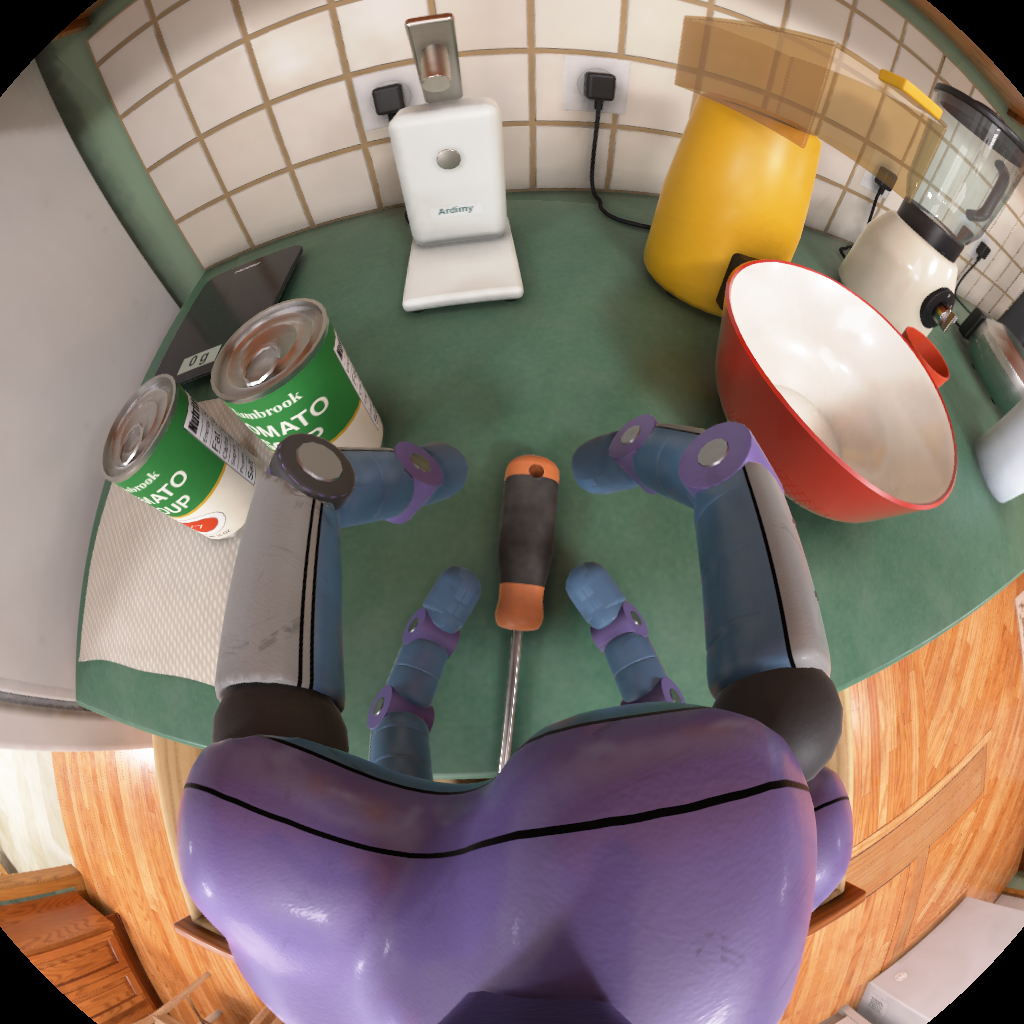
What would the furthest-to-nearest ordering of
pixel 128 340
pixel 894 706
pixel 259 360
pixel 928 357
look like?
pixel 894 706
pixel 128 340
pixel 928 357
pixel 259 360

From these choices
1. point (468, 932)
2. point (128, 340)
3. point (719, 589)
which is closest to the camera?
point (468, 932)

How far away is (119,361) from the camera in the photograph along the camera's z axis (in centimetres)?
32.8

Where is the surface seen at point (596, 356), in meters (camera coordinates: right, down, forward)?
(0.068, -0.125, 0.299)

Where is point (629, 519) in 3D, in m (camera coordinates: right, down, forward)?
(0.075, 0.005, 0.246)

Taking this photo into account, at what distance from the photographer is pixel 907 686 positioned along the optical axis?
2.956ft

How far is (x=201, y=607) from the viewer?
229mm

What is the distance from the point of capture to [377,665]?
0.710ft

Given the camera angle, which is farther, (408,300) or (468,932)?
(408,300)

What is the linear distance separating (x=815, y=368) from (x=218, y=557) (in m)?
0.519

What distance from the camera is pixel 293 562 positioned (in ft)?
0.209

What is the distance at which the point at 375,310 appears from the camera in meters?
0.333

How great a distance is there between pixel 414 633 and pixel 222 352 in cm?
19.4

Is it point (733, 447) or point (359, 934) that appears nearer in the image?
point (359, 934)

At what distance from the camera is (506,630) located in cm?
22.3

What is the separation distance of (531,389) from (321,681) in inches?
10.45

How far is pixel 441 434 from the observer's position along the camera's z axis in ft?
0.900

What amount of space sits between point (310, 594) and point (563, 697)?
0.183 meters

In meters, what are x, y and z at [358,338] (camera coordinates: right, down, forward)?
(-0.139, -0.158, 0.319)

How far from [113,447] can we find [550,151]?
0.573m

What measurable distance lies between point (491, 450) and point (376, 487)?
6.73 inches

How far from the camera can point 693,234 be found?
0.840 feet

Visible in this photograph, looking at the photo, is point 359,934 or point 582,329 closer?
point 359,934
